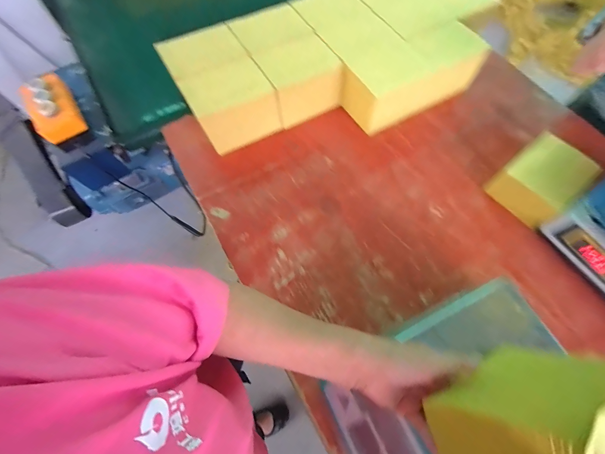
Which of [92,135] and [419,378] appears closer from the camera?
[419,378]

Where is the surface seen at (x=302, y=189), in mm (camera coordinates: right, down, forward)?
(-1, -77, 582)

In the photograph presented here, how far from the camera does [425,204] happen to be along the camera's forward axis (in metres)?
0.575

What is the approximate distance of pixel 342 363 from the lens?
0.300m

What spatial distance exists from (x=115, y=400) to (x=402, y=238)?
496mm

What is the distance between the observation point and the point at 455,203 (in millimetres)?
574

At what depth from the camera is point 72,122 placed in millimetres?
556

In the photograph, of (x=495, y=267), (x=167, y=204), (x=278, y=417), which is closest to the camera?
(x=495, y=267)

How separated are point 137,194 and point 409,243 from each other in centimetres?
113.1

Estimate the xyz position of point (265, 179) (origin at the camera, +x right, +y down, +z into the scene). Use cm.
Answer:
(-7.9, -10.0, 59.6)

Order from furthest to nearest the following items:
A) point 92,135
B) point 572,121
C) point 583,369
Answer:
point 572,121, point 92,135, point 583,369

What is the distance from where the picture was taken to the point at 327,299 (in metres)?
0.491

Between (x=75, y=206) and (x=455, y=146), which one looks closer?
(x=455, y=146)

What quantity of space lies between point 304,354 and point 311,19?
69.2 cm

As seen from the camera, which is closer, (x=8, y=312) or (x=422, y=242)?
(x=8, y=312)

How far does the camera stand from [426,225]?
55.8 cm

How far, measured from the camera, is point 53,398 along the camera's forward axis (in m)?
0.135

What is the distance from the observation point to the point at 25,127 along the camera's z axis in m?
1.070

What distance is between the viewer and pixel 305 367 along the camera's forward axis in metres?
0.312

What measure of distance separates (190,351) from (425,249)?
441 millimetres

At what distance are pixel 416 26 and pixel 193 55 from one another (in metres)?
0.508

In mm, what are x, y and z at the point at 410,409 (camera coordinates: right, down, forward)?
(121, 204, 314)

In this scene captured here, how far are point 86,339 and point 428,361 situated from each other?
0.979 feet
